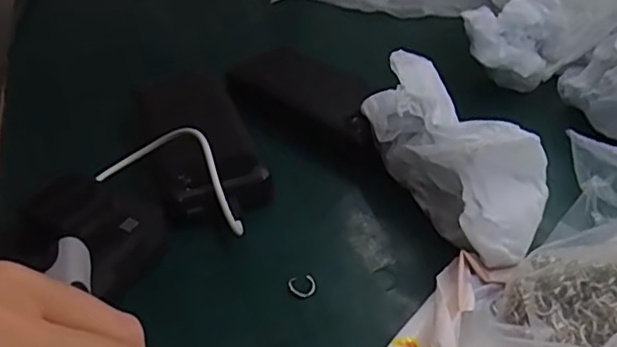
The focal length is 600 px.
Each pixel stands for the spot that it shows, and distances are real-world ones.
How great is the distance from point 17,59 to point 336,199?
2.300 ft

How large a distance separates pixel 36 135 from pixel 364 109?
761 millimetres

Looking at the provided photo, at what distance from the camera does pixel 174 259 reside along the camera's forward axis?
0.359m

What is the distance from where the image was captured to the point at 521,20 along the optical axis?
0.473 meters

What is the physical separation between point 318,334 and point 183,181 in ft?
0.448

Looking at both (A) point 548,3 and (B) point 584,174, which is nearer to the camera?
(B) point 584,174

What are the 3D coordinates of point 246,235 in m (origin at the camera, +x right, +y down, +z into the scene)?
(-0.038, 0.038, 0.369)

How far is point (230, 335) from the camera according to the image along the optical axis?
1.083 feet

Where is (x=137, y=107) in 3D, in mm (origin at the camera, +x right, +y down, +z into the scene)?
(-269, -103, 947)

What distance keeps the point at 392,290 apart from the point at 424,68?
0.150 meters

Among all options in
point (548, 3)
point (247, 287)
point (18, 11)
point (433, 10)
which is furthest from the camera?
point (18, 11)

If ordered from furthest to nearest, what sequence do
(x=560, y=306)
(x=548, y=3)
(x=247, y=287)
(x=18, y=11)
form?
(x=18, y=11)
(x=548, y=3)
(x=247, y=287)
(x=560, y=306)

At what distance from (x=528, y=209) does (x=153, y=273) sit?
0.223 meters

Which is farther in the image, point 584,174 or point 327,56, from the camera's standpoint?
point 327,56

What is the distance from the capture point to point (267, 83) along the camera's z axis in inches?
22.65

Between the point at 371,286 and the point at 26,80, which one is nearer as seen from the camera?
the point at 371,286

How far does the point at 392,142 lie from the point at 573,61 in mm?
180

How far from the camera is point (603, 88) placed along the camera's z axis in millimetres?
423

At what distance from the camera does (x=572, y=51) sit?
1.557 feet

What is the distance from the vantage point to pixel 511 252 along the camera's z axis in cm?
33.9

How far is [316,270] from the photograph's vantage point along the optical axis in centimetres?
35.7

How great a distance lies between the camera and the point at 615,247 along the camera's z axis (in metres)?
0.316

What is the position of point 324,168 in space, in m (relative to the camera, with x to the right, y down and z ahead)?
(0.011, -0.004, 0.415)
